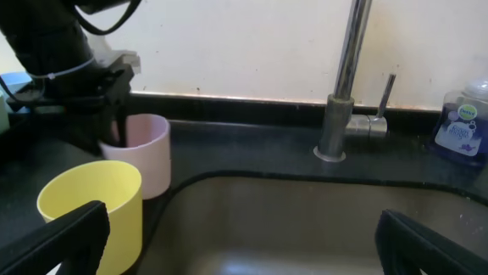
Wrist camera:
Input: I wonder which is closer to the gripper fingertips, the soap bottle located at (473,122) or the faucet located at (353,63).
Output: The faucet is the nearer one.
